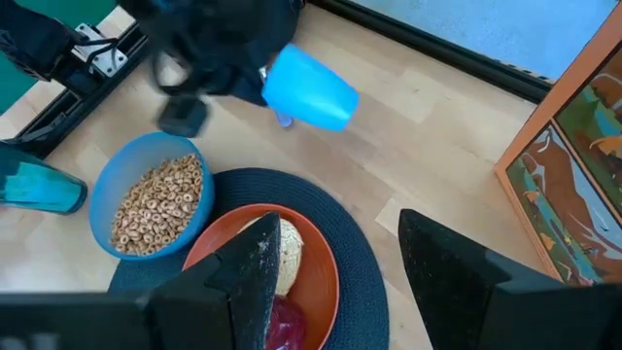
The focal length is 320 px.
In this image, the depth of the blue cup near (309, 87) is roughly 35.7cm.
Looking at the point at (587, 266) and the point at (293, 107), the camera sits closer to the point at (587, 266).
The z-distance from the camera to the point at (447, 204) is 37.7cm.
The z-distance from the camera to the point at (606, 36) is 17.1cm.
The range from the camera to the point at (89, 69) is 56.2cm.
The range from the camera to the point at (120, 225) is 41.1cm.
